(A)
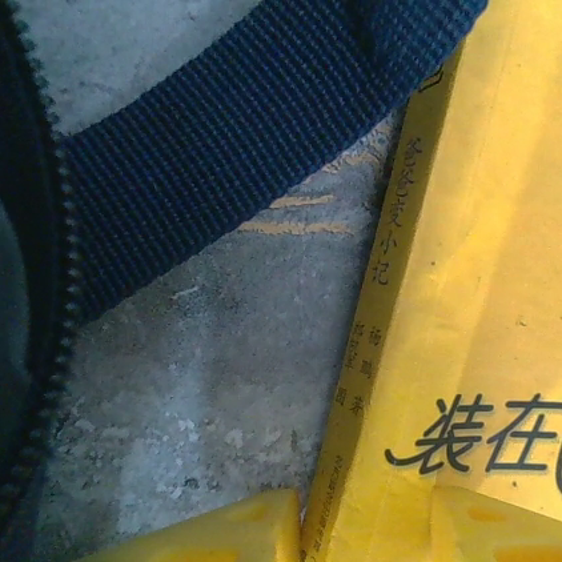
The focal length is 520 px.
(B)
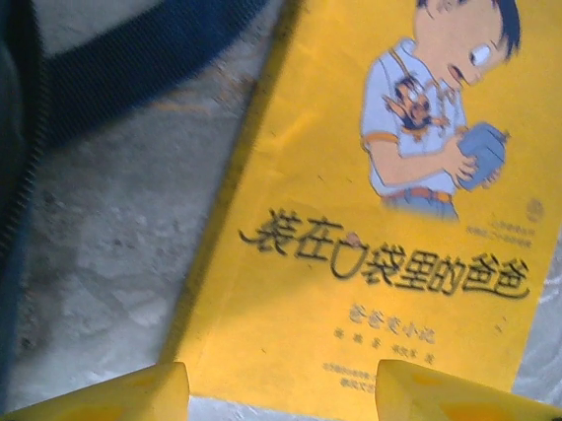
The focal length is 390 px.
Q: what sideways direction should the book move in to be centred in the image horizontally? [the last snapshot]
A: left
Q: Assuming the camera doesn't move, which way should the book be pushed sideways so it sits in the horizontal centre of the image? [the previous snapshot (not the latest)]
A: left
